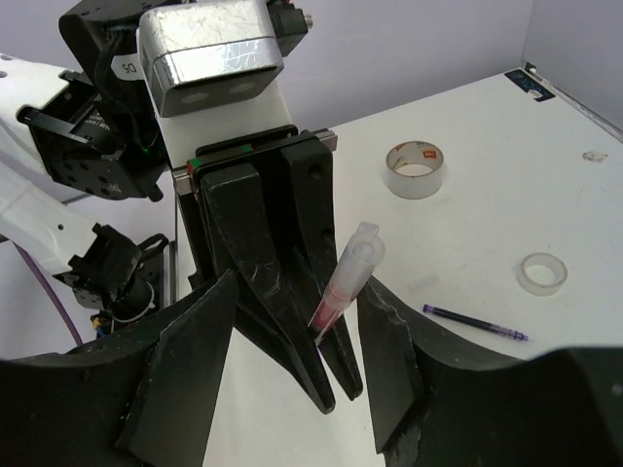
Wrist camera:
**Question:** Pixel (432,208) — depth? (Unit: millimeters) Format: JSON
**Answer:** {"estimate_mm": 559}

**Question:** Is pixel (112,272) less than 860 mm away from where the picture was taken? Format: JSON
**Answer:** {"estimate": true}

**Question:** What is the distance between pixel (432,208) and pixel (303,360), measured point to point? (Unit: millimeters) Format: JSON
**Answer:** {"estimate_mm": 439}

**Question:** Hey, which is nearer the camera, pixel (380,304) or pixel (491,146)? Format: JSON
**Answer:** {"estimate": "pixel (380,304)"}

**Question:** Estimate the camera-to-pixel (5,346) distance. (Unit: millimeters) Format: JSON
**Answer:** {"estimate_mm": 561}

